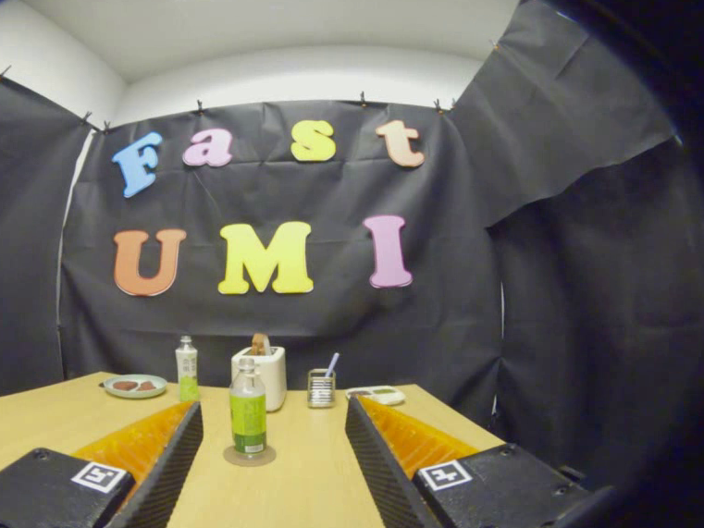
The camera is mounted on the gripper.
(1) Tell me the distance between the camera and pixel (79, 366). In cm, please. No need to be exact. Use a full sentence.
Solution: From the look of it, pixel (79, 366) is 75 cm from the camera.
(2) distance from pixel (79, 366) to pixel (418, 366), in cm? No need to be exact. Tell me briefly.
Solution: Between pixel (79, 366) and pixel (418, 366), the distance is 134 cm.
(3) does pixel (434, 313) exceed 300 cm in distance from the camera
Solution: no
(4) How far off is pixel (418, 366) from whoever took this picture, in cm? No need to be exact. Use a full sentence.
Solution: From the viewpoint of this photo, pixel (418, 366) is 98 cm away.
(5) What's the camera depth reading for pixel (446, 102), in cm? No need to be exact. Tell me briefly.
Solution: Along the camera's viewing axis, pixel (446, 102) is 139 cm out.
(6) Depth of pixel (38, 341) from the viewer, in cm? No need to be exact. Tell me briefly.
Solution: The depth at pixel (38, 341) is 61 cm.
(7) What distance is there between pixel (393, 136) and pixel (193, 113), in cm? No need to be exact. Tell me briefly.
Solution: Pixel (393, 136) and pixel (193, 113) are 97 cm apart.
